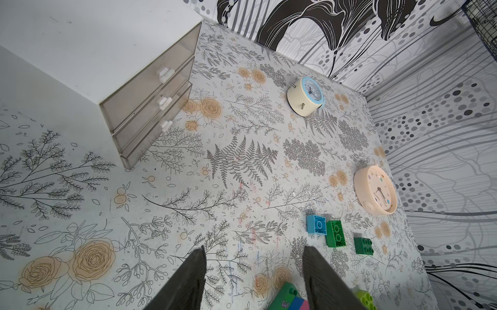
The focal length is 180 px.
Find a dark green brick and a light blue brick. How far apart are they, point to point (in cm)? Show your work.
Dark green brick: pixel (363, 245), depth ≈ 38.7 cm
Light blue brick: pixel (316, 224), depth ≈ 34.1 cm
Gap in the image plane ≈ 13.5 cm
Depth gap = 38.7 − 34.1 = 4.6 cm
Total distance = √(gap in the image plane² + depth gap²) = √(13.5² + 4.6²) = 14.3 cm
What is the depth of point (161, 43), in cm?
16.8
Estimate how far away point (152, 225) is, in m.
0.235
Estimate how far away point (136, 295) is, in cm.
20.5
